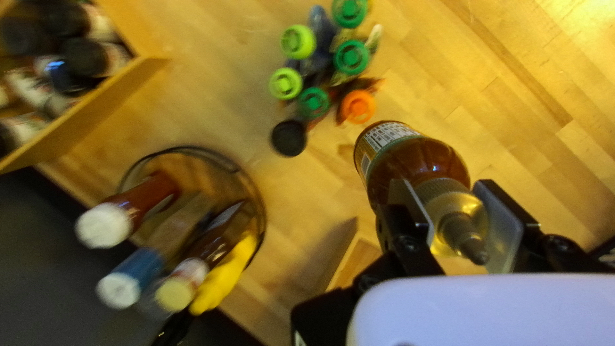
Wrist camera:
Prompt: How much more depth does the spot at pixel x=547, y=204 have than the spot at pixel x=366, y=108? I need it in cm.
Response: 16.4 cm

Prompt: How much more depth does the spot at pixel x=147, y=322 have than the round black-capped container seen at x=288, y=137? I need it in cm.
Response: 31.1 cm

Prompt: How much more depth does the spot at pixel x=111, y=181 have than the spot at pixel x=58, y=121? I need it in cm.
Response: 13.6 cm

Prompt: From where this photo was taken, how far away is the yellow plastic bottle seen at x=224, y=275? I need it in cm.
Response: 45.6 cm

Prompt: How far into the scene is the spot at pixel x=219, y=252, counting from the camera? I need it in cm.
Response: 42.1 cm

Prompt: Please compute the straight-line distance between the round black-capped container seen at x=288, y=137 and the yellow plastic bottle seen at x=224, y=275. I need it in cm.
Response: 20.9 cm

